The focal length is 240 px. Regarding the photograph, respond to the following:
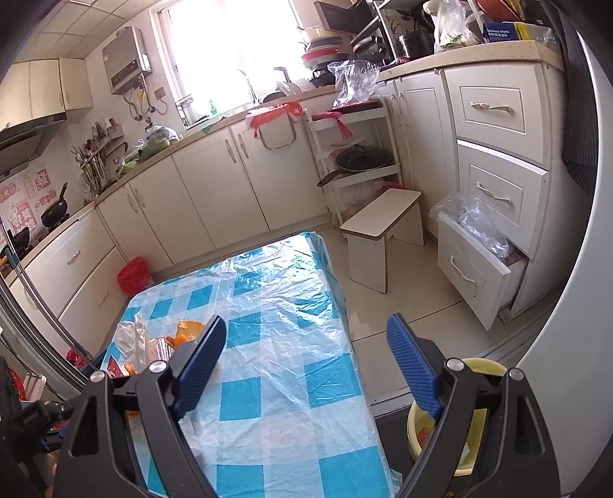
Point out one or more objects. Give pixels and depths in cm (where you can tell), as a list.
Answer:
- white stool [383,233]: 72.0 cm
- yellow bin [477,432]
- bag [132,340]
- open drawer [475,264]: 50.0 cm

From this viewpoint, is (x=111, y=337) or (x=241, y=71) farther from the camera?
(x=241, y=71)

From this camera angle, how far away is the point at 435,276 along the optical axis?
32.48 inches

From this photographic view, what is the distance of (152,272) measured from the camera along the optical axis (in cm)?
142.9

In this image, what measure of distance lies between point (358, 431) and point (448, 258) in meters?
0.65

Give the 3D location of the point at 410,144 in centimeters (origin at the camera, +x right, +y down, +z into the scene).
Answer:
(41.9, -45.6, 80.7)

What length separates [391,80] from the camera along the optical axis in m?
0.69

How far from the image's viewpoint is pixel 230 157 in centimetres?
111.5

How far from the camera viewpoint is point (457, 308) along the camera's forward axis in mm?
673

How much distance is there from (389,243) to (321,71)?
121.7cm

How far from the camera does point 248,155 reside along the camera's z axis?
1.12m

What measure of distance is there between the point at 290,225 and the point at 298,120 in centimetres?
60.8

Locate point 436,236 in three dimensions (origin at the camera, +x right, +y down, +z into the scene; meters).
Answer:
(0.543, -0.085, 0.874)

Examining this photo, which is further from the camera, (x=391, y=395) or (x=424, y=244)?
(x=424, y=244)

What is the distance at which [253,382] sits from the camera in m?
0.25

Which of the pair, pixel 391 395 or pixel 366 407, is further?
pixel 391 395

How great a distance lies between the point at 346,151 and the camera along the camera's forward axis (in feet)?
3.49

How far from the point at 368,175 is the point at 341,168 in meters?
0.13
